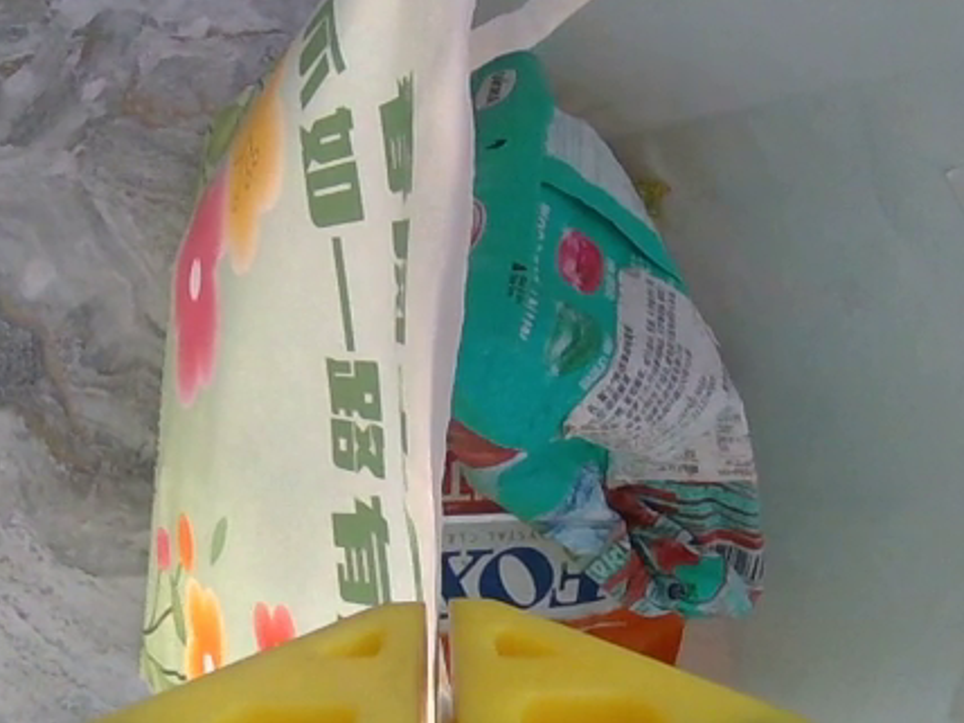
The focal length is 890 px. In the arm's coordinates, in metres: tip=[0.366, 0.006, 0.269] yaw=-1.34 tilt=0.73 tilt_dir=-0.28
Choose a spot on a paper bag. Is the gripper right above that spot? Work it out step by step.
Paper bag: pixel (861, 224)
Spot straight below the gripper: (322, 597)
Gap right in the picture ~ 0.158 m
Gap up in the picture ~ 0.084 m
Picture right, in the arm's axes = (cos(yaw), sin(yaw)) = (cos(-1.34), sin(-1.34)) = (0.229, -0.973)
Picture up, in the arm's axes = (-sin(yaw), cos(yaw)) = (0.973, 0.229)
Move = gap right * picture right + gap up * picture up = 0.158 * (0.229, -0.973) + 0.084 * (0.973, 0.229) = (0.118, -0.134) m
Target = tip + move = (0.366, 0.006) + (0.118, -0.134) = (0.484, -0.128) m
Distance to move = sqrt(0.118**2 + (-0.134)**2) = 0.179 m
Lined up (within 0.02 m)? 0.179 >= 0.02, so no
